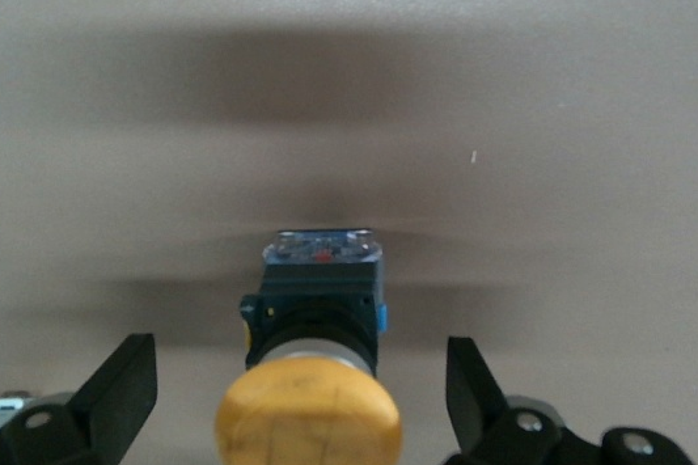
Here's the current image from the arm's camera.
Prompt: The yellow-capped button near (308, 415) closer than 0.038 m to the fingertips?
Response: no

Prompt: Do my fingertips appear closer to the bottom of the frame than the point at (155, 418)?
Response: no

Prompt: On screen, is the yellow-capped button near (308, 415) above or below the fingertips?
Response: below

